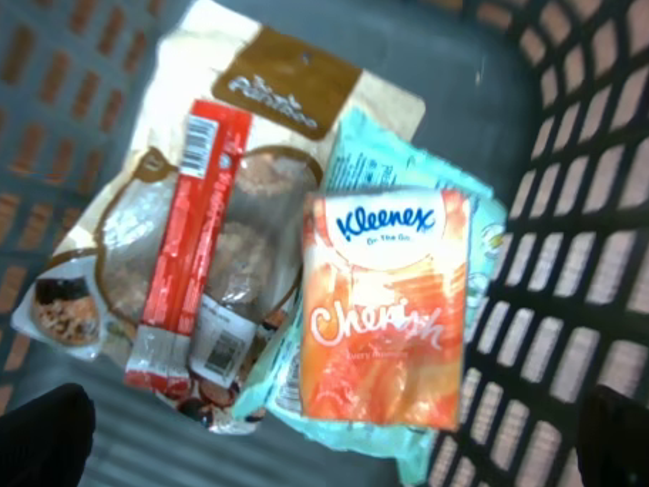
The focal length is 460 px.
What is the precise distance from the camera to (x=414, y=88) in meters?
0.277

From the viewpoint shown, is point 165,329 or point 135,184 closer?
point 165,329

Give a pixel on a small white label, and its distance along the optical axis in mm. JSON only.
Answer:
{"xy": [219, 343], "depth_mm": 246}

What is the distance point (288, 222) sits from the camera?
10.18 inches

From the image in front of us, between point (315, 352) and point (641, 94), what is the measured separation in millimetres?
153

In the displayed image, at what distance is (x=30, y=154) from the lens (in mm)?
215

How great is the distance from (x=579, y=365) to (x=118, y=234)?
230mm

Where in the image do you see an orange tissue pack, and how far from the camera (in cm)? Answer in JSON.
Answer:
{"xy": [386, 309], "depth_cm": 13.9}

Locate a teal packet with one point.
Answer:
(481,242)

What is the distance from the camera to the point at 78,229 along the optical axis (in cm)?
25.5

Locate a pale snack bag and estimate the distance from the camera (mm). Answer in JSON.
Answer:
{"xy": [255, 87], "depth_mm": 262}

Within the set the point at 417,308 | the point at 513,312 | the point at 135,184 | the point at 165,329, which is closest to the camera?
the point at 417,308

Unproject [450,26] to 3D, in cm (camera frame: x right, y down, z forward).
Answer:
(7.4, -12.8, 27.2)

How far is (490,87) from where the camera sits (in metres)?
0.274

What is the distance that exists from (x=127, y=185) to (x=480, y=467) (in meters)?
0.228

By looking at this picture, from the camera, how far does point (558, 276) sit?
0.186 m

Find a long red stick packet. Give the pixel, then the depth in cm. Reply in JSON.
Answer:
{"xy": [187, 245], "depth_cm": 24.5}

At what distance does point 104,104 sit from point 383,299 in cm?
20.0

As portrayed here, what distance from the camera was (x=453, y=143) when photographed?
0.897ft

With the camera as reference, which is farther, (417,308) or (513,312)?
(513,312)

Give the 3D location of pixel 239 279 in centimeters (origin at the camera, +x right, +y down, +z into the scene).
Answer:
(-4.6, 2.0, 25.1)

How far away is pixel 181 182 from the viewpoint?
9.74 inches
